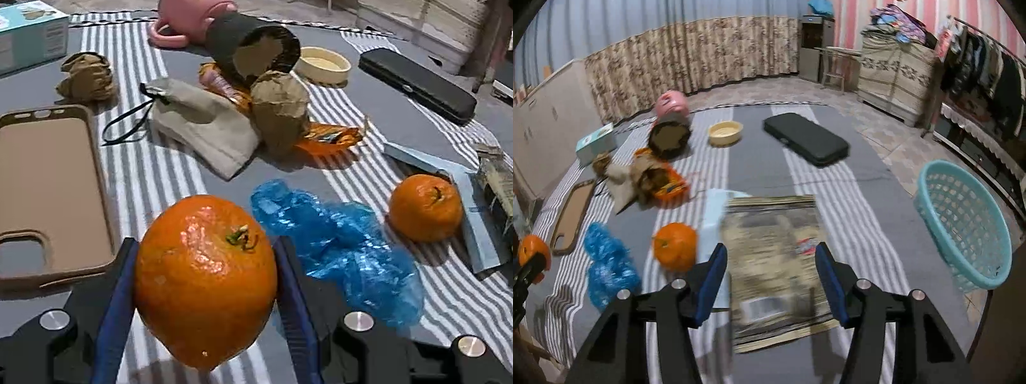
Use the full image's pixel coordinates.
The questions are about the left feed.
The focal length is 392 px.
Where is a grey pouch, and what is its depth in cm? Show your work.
Location: (206, 124)
Edges: (148, 83), (252, 159)
Span in pixels = √((252 - 148)² + (159 - 83)²) = 129 px
True span ≈ 9.4 cm
Depth = focal length · true span / span in pixels = 392 · 9.4 / 129 = 28.6 cm
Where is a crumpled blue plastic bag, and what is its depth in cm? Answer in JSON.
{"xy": [338, 249], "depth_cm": 17.9}
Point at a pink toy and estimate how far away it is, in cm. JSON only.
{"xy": [196, 4], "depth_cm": 40.2}
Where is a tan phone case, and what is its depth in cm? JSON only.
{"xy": [45, 193], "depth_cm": 22.2}
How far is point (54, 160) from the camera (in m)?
0.246
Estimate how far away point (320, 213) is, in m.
0.189
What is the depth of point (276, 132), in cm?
27.3
